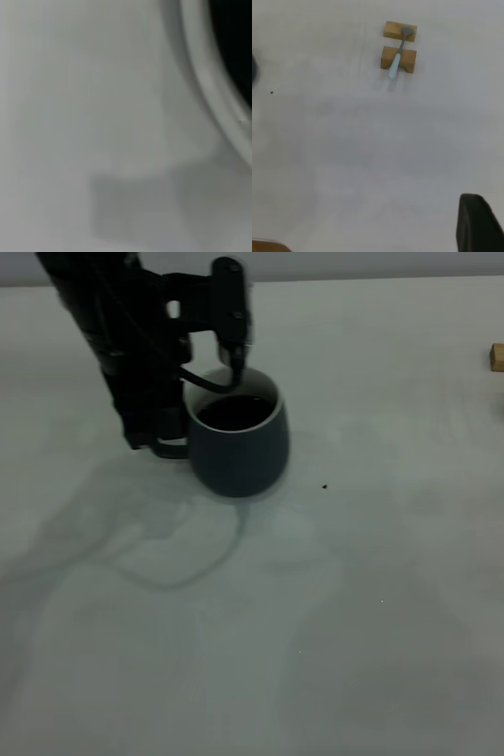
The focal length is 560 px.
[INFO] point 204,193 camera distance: 21 centimeters
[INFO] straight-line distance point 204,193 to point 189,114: 3 centimeters
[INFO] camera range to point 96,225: 22 centimeters
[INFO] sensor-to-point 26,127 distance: 21 centimeters
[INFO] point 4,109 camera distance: 21 centimeters
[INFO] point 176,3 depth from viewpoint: 19 centimeters
